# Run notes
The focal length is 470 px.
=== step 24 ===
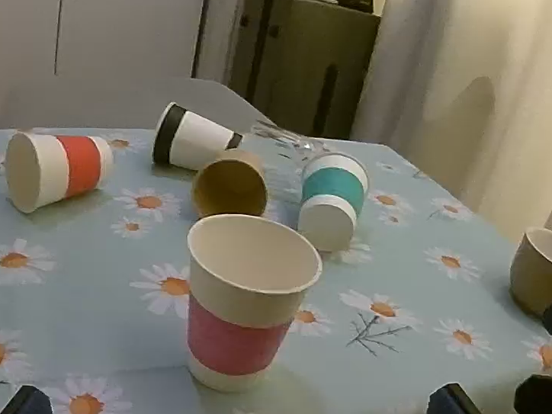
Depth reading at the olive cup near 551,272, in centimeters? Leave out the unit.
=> 39.0
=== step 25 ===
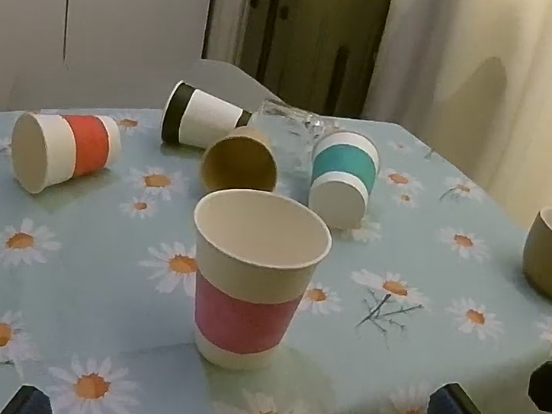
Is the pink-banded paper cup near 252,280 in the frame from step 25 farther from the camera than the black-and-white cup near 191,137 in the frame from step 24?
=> No.
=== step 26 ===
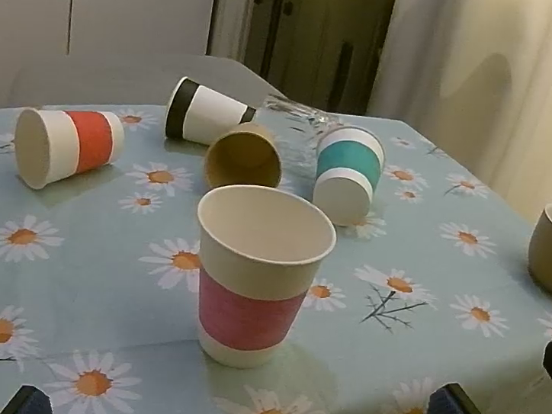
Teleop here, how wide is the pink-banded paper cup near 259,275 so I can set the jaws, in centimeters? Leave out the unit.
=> 6.1
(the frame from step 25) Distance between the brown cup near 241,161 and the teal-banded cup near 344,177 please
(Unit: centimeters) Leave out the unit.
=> 9.6
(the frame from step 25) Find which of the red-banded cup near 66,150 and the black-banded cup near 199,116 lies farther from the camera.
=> black-banded cup
